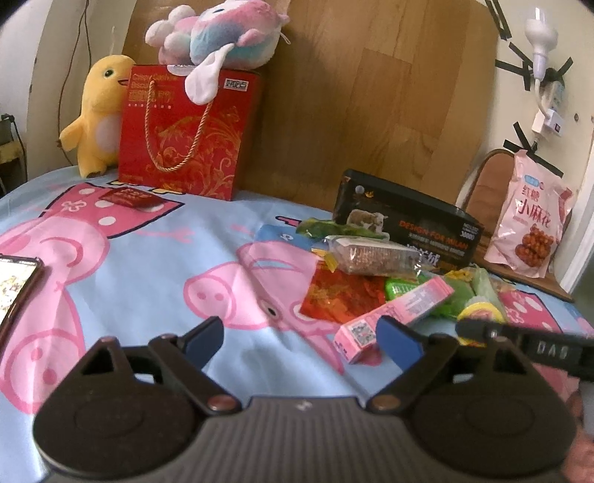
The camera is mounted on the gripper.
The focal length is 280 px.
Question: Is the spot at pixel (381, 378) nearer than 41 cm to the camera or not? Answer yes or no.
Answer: yes

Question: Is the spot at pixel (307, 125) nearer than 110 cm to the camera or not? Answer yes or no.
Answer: yes

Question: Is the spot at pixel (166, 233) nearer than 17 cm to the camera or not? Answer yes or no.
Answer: no

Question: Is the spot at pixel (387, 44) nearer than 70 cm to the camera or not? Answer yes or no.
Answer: yes

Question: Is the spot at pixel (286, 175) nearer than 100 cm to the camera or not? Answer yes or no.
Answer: yes

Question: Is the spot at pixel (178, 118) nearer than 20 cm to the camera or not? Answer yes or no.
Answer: no

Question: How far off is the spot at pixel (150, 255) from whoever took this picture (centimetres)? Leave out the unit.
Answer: 22.5

